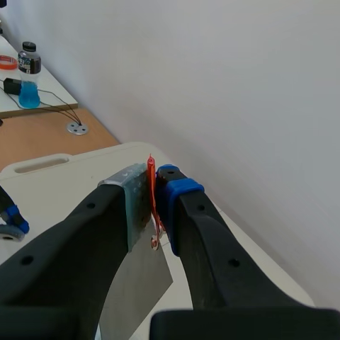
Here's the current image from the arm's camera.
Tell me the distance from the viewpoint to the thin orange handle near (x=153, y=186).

About 12.3 cm.

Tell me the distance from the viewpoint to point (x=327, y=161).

About 55.0 cm.

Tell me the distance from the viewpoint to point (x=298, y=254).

About 65.5 cm.

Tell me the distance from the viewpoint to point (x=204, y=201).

About 9.5 cm.

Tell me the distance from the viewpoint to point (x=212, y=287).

About 6.2 cm.

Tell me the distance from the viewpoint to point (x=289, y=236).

About 65.9 cm.

